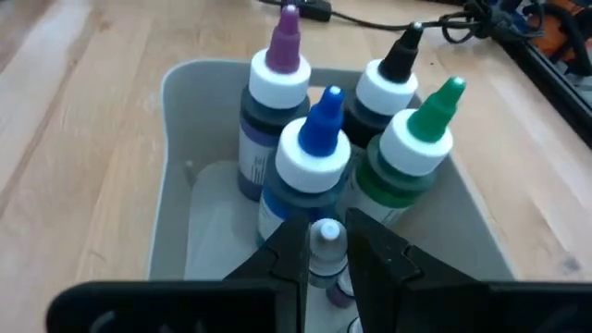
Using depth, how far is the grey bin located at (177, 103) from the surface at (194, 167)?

5.4 centimeters.

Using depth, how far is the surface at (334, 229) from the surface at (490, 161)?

23.5 centimeters.

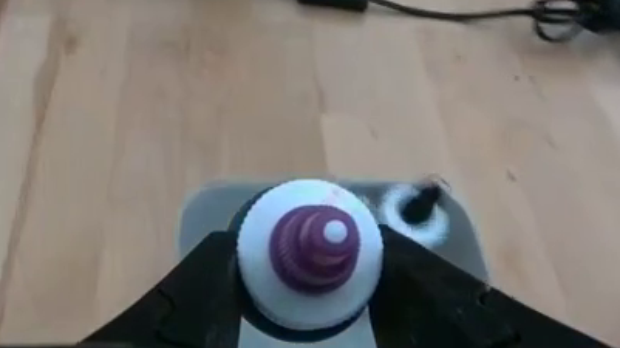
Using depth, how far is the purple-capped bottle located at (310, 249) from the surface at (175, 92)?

28.7 centimeters.

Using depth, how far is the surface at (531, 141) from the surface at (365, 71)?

13.2 centimeters.

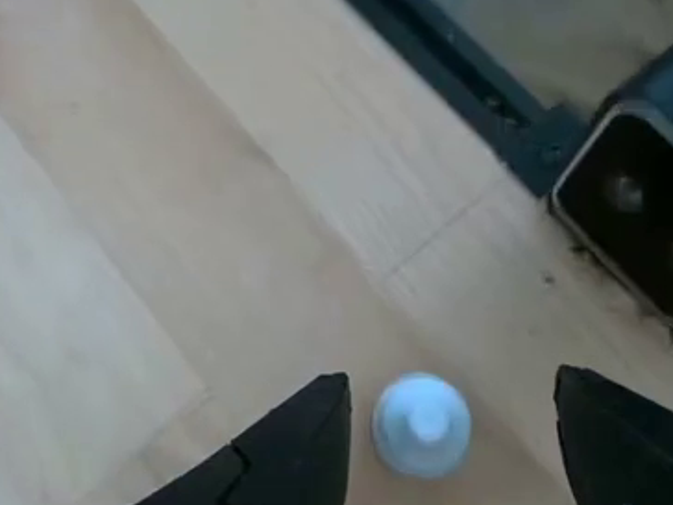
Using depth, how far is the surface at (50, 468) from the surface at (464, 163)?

11.9 centimeters.

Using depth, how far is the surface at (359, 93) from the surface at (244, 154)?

3.4 centimeters.

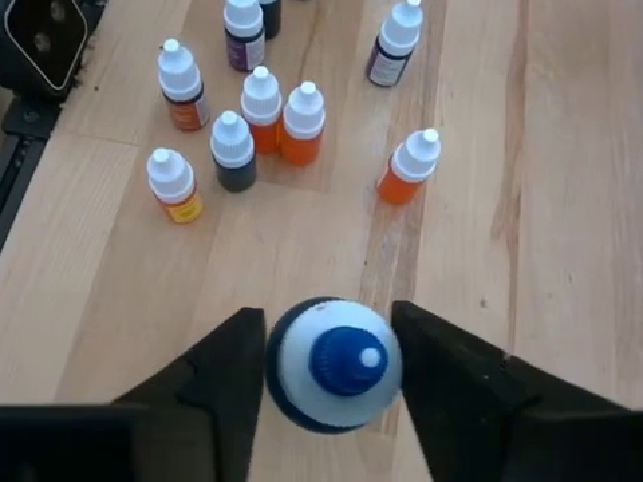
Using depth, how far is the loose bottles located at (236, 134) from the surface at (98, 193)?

7.9 centimeters.

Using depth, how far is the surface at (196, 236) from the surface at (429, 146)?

10.8 centimeters.

